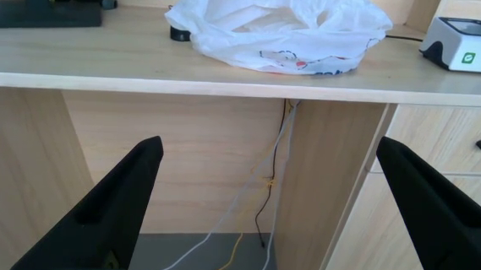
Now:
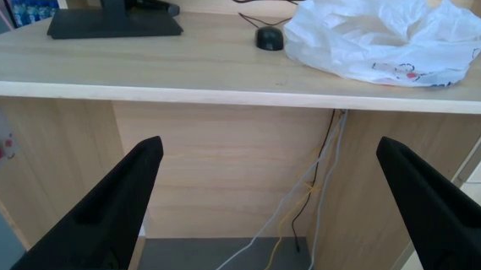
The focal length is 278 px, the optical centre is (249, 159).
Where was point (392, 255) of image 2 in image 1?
[323, 247]
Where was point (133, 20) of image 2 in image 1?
[55, 11]
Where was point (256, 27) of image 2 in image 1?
hidden
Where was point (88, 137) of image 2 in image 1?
[29, 128]
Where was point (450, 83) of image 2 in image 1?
[338, 71]
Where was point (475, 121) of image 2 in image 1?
[375, 111]
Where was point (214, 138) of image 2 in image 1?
[168, 132]
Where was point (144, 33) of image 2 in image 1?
[60, 23]
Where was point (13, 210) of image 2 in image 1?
out of view
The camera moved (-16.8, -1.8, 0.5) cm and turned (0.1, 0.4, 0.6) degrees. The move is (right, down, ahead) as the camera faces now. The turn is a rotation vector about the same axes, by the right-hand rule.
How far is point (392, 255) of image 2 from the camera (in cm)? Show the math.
Same point in image 1: (323, 247)
Lens distortion: small
Corrected for the turn = (323, 247) rotated by (-0.1, -0.4, -0.6) degrees = (322, 247)
Shift in x = 322 - 392 = -70 px
Pixels from centre = 322 - 249 = 73 px
Depth = (focal length · move right - pixels from centre · move ahead) / shift = (278 · (-16.8) - 73 · 0.5) / (-70) = (-4670.4 - 36.5) / (-70) = -4706.9 / (-70) = 67.2 cm
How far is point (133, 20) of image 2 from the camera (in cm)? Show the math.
Same point in image 1: (55, 11)
Lens distortion: small
Corrected for the turn = (55, 11) rotated by (-0.1, -0.4, -0.6) degrees = (51, 13)
Shift in x = 51 - 133 = -82 px
Pixels from centre = 51 - 249 = -198 px
Depth = (focal length · move right - pixels from centre · move ahead) / shift = (278 · (-16.8) - (-198) · 0.5) / (-82) = (-4670.4 - (-99)) / (-82) = -4571.4 / (-82) = 55.7 cm
